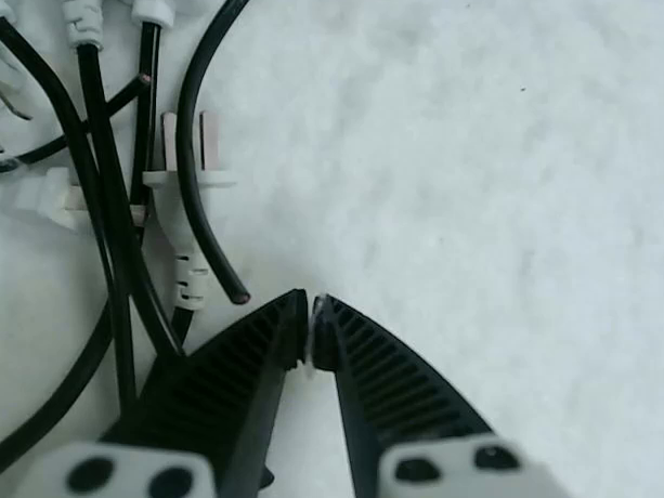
Q: how far away is the point at column 576, row 372 from the camera in this shot
A: ~13.7 cm
Q: Depth of the point at column 437, row 362 from the viewer?
A: ~13.8 cm
Q: Distance of the point at column 80, row 253 from the lens?
A: ~13.9 cm
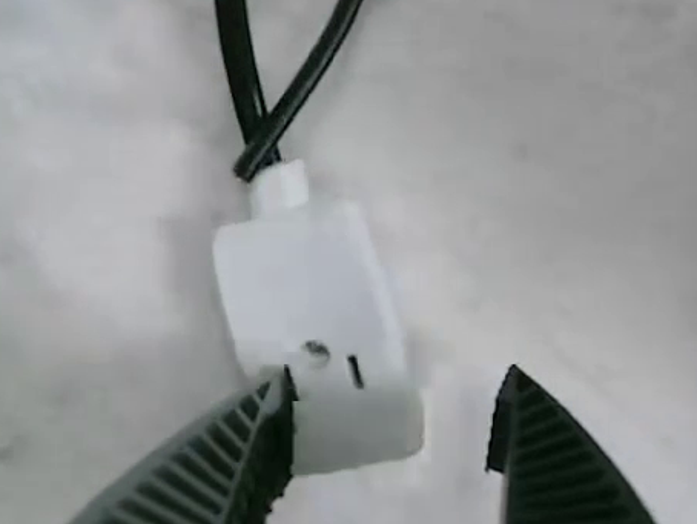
Q: how far away is the point at column 485, row 509 from the camera in this shot
A: ~15.4 cm
Q: Depth of the point at column 613, row 275 from the viewer?
A: ~13.0 cm
Q: Distance of the point at column 227, row 363 from the lens?
A: ~13.3 cm
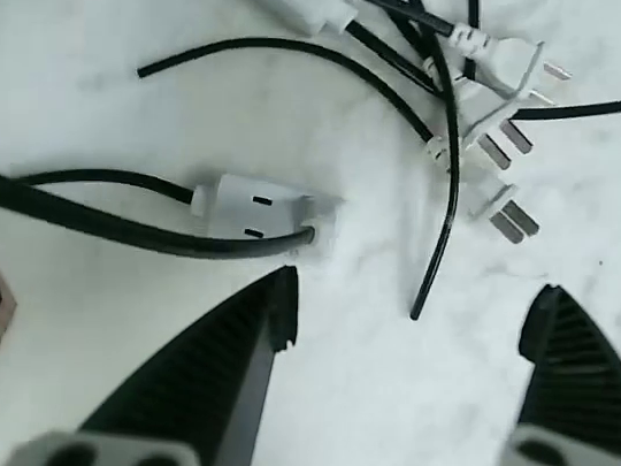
Q: how far away is the point at column 342, row 349 from the camera in this shot
A: ~20.7 cm
Q: Depth of the point at column 258, row 273 from the viewer?
A: ~20.5 cm
Q: Distance of the point at column 408, row 14 from the lens?
A: ~19.2 cm
